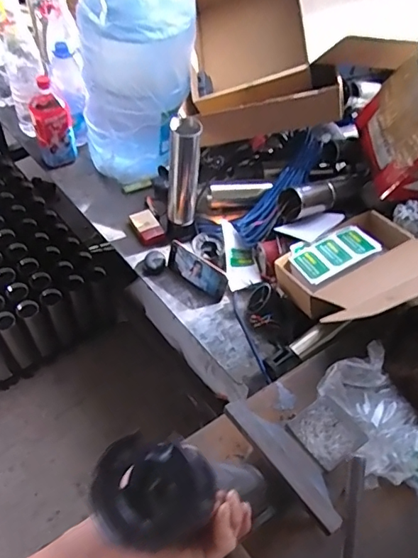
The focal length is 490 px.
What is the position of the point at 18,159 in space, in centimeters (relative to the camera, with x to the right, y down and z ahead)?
(-80.4, -48.7, 214.1)

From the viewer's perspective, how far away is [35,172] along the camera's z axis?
7.299 feet

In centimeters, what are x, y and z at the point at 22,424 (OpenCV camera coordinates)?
(-63.0, 49.3, 158.4)

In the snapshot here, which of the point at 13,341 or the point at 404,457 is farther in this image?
the point at 13,341

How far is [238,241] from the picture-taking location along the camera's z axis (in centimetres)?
119.9

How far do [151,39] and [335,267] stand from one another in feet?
2.08

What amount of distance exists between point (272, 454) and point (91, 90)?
102.1cm

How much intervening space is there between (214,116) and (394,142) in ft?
1.31

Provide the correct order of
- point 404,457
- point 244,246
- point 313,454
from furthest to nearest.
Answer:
point 244,246 → point 404,457 → point 313,454

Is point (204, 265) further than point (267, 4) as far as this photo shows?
No

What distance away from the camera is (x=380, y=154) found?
114.7 centimetres

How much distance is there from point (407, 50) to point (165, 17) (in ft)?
1.75

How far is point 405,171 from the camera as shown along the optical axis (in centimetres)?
109.7

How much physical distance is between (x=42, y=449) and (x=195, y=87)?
1198 millimetres

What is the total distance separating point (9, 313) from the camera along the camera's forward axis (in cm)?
145.6

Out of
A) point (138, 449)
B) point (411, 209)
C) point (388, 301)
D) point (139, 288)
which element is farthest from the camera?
point (139, 288)

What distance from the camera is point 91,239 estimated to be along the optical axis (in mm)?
2031

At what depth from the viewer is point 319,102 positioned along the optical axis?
1149mm

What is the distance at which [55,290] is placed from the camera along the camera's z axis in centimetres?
153.7

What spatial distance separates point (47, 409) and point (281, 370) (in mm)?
991

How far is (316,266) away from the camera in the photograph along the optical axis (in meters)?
1.05

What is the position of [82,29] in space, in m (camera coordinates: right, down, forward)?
(-0.283, -0.546, 1.185)

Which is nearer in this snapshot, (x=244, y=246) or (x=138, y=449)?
(x=138, y=449)
